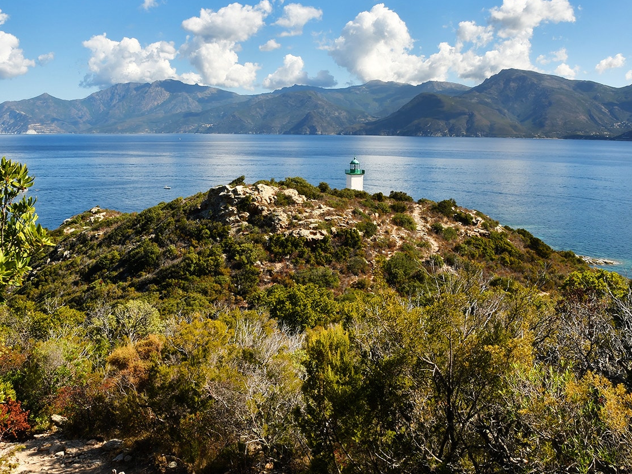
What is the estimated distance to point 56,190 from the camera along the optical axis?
69.5 metres

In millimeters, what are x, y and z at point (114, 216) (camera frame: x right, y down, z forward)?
(-21050, -2181, 42734)

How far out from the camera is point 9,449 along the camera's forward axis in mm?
10315

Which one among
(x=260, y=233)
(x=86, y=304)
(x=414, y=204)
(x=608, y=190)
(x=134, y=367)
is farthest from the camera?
(x=608, y=190)

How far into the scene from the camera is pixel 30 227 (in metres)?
4.46

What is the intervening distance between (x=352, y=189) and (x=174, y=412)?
102ft

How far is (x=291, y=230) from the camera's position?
27406 mm

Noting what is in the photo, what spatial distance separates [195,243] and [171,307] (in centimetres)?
792

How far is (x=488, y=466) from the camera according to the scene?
5.45m

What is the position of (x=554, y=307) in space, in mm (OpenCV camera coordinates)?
(6565, 1921, 11340)

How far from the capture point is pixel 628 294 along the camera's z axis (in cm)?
1142

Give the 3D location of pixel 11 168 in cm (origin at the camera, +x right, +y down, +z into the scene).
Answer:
(-350, -79, 468)

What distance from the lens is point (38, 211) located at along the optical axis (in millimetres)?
52020

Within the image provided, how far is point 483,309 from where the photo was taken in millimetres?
7108

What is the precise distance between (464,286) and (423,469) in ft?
11.1

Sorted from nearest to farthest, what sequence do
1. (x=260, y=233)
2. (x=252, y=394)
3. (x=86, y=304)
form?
(x=252, y=394) → (x=86, y=304) → (x=260, y=233)

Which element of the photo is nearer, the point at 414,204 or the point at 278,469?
the point at 278,469

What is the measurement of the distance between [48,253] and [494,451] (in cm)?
3775

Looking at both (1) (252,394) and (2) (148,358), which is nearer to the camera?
(1) (252,394)

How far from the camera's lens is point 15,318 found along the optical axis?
56.6ft

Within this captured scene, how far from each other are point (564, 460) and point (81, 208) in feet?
210

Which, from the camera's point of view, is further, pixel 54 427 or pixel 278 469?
pixel 54 427

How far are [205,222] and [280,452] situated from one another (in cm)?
2195
